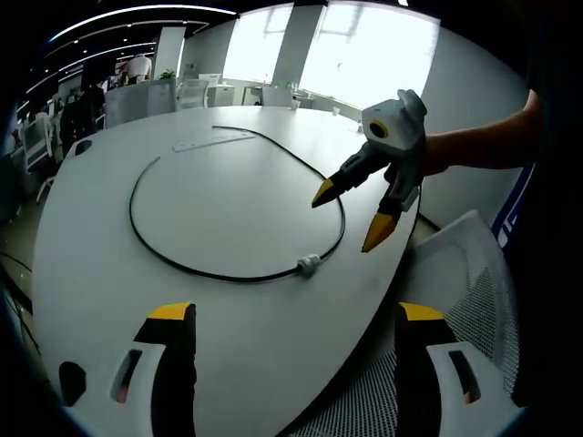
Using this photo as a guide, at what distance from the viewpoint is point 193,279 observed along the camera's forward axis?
204mm

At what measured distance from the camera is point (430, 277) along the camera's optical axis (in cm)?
27.7

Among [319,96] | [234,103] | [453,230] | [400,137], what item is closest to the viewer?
[400,137]

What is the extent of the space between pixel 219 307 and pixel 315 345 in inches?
4.58

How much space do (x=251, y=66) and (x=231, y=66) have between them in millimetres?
833

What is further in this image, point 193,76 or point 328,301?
point 193,76

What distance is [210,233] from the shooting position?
10.53 inches

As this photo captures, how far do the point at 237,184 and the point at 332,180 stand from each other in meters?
0.20

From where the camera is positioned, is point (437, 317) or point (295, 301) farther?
point (295, 301)

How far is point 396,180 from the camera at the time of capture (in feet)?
0.69

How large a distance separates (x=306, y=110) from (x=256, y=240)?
1.62 m

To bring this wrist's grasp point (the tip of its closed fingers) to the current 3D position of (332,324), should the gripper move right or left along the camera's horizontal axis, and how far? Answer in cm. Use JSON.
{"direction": "right", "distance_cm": 4.2}

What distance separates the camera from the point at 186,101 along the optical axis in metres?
2.25

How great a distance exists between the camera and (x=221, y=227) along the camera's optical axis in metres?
0.28

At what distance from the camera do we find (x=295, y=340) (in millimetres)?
183

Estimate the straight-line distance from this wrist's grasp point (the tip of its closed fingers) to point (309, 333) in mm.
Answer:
104

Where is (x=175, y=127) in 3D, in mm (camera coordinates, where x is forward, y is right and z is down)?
(597, -478, -376)

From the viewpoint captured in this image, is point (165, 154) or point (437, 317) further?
point (165, 154)

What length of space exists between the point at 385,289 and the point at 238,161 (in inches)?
16.93

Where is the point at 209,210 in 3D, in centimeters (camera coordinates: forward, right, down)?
(30.2, -14.4, -1.7)

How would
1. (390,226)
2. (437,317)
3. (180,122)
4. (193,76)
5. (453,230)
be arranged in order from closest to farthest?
(437,317), (390,226), (453,230), (180,122), (193,76)

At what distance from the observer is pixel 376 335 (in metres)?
0.21

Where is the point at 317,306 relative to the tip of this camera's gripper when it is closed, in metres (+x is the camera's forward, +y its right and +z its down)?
(0.106, 0.025, 0.048)

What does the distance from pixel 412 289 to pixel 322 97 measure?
2986mm

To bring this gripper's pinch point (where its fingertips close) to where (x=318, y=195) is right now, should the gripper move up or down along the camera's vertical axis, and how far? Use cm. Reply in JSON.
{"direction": "up", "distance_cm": 9.6}

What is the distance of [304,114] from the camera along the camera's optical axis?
133.0 cm

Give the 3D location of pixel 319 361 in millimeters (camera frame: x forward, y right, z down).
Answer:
(167, 26, 153)
